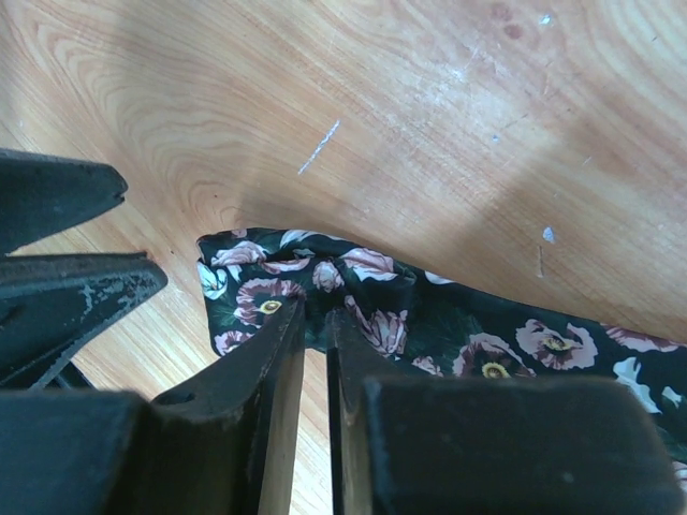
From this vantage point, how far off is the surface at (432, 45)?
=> 11.8 centimetres.
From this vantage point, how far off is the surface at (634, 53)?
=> 9.9 centimetres.
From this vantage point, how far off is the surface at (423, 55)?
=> 11.9 centimetres.
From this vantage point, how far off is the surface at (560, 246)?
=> 12.0 centimetres.
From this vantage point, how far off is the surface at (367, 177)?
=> 13.9 centimetres.
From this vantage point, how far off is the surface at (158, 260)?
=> 19.9 centimetres.
